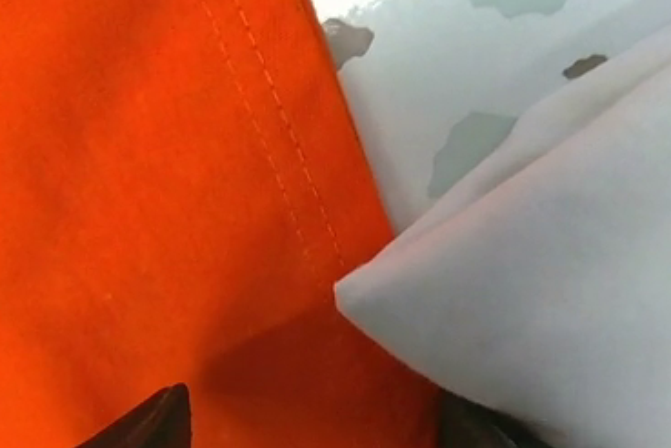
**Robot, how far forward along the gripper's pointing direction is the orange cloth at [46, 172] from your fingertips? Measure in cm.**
About 3.6 centimetres along the axis.

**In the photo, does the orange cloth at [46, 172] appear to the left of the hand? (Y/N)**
Y

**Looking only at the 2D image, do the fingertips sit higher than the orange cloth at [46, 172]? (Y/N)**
N.

